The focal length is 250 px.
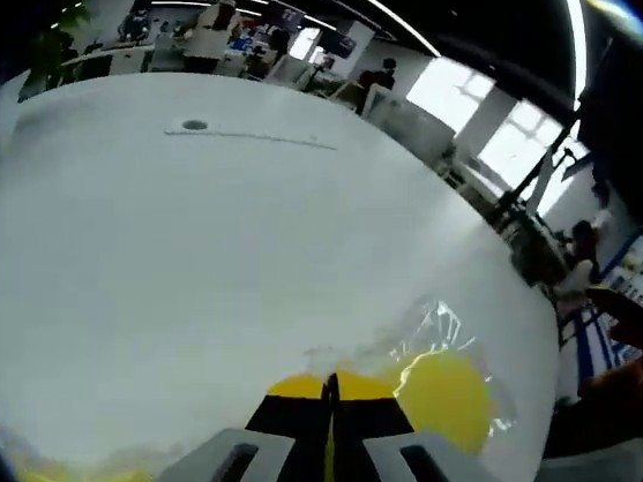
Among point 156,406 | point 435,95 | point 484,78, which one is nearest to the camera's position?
point 156,406

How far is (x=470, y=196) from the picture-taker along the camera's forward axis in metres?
1.733

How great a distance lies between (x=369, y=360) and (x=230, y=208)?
164 millimetres

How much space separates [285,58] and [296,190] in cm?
235.6

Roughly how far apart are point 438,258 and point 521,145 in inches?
187.72

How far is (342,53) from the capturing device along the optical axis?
274.8 cm

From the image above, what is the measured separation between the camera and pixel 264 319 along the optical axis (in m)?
0.141

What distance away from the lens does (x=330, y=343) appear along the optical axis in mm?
147

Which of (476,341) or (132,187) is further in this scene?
(476,341)

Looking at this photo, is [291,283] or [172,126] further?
[172,126]

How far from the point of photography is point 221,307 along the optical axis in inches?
5.32

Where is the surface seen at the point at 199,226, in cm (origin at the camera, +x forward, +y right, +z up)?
(17.3, -9.5, 1.2)

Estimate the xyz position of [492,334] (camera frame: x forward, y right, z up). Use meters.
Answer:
(0.219, 0.199, -0.107)

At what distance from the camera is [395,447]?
4.6 centimetres

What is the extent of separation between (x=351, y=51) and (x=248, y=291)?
3862 mm

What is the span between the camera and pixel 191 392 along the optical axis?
9.2 cm

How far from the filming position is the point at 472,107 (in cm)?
363.8

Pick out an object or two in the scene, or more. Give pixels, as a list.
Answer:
- wrapped block (446, 396)
